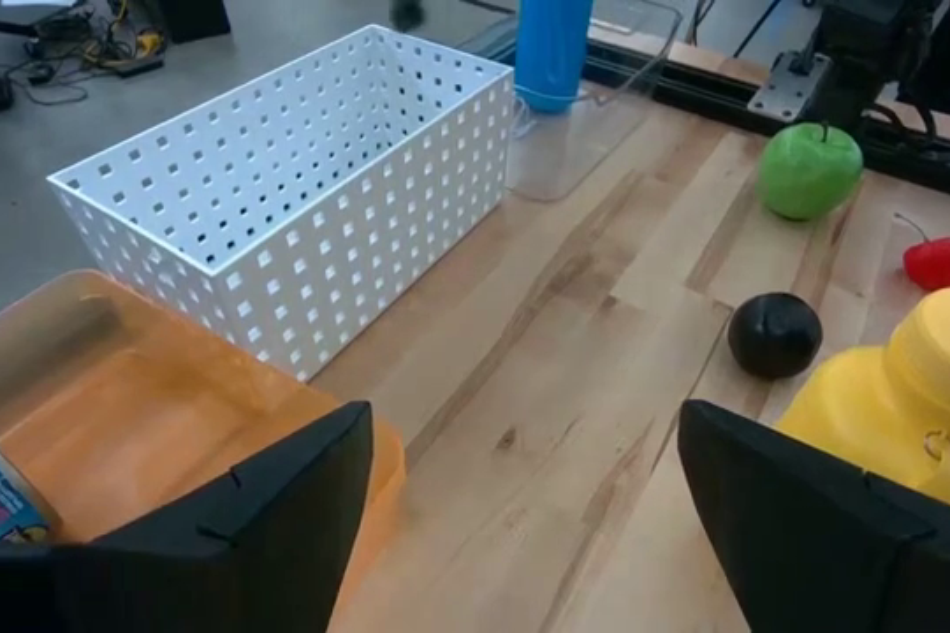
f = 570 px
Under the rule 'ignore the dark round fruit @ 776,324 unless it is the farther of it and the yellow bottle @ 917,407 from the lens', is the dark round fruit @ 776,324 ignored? no
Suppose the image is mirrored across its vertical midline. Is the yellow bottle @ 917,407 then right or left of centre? left
